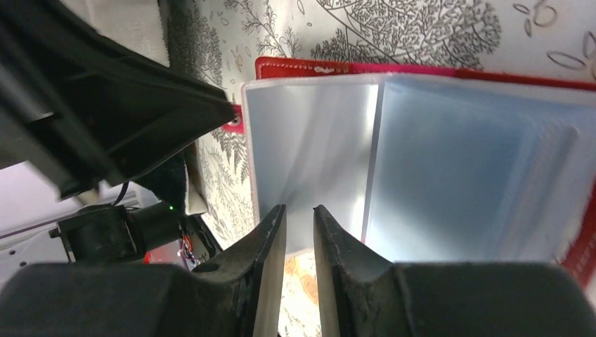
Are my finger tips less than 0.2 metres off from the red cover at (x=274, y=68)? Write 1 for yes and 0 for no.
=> 1
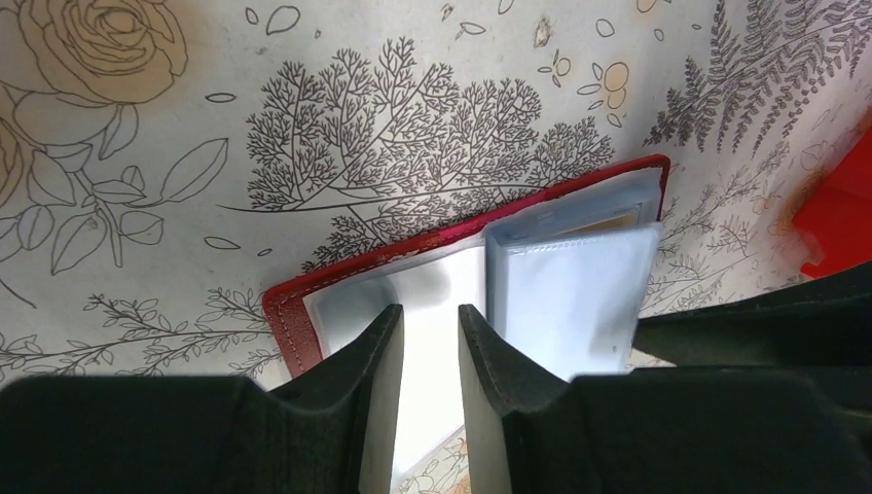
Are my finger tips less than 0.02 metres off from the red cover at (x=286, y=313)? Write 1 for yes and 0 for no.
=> 0
